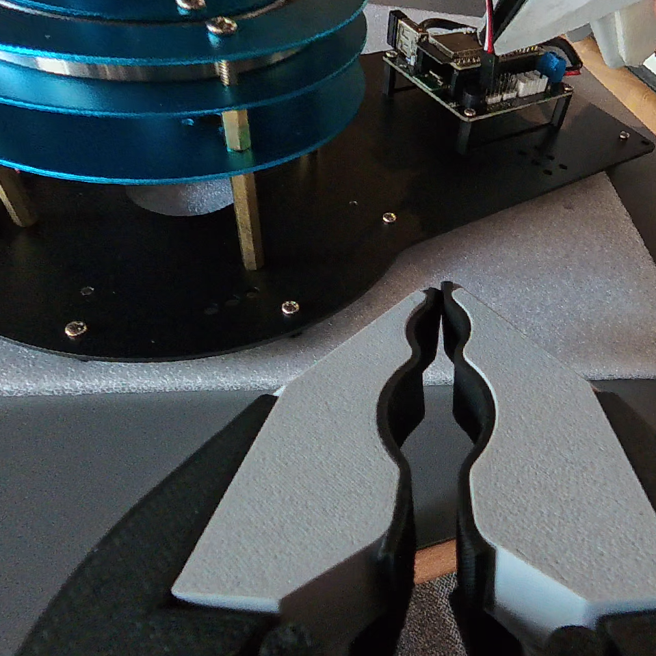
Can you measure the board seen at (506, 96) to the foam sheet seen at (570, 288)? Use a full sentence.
A string stretched from the board seen at (506, 96) to the foam sheet seen at (570, 288) would measure 96 mm.
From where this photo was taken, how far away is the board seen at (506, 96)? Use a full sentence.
The depth of the board seen at (506, 96) is 230 mm.
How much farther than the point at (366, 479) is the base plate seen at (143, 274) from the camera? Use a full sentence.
Seen from the camera, the base plate seen at (143, 274) lies further off than the point at (366, 479) by about 103 mm.
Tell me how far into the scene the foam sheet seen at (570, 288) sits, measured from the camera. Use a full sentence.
The foam sheet seen at (570, 288) lies at roughly 187 mm from the camera.
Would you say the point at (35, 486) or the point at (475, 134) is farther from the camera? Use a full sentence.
Between the point at (35, 486) and the point at (475, 134), the more distant from the lens is the point at (475, 134).
